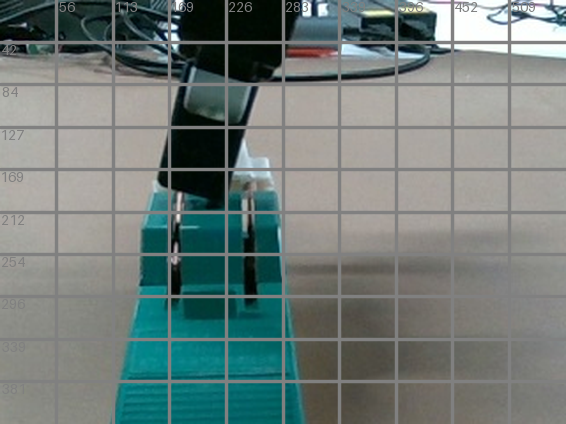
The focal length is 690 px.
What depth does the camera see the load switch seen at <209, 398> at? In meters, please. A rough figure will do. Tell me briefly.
0.16 metres.
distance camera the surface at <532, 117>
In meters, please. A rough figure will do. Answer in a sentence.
I'd estimate 0.47 metres.
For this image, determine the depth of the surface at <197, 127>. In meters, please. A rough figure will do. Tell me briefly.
Roughly 0.20 metres.
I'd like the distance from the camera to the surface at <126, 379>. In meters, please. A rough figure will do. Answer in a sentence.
The camera is 0.16 metres from the surface at <126, 379>.
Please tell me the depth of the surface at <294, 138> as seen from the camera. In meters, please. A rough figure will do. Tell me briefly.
Approximately 0.42 metres.
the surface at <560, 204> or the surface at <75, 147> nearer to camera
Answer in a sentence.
I'd say the surface at <560, 204>.
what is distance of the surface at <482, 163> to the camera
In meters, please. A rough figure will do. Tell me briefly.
Roughly 0.39 metres from the viewpoint.
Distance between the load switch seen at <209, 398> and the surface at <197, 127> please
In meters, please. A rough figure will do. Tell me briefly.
About 0.08 metres.
